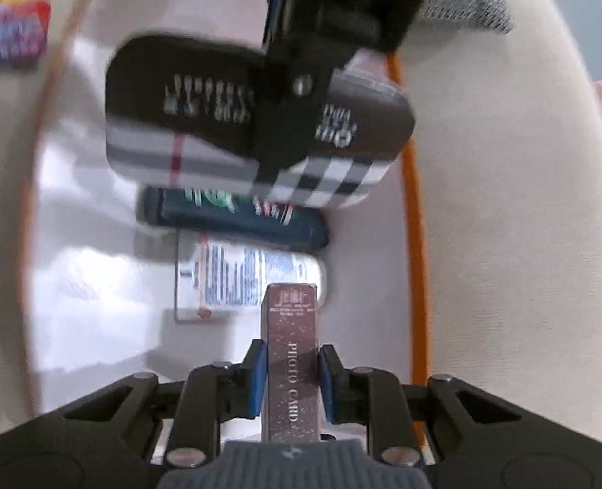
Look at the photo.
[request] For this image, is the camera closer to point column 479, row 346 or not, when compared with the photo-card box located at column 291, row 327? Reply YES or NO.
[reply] NO
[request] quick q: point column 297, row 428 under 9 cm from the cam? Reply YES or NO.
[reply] NO
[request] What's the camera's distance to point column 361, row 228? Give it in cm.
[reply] 26.6 cm or so.
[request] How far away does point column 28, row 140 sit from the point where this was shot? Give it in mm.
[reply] Maybe 165 mm.
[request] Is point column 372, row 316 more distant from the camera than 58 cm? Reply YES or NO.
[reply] NO
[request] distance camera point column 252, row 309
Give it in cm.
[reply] Estimated at 23.8 cm.
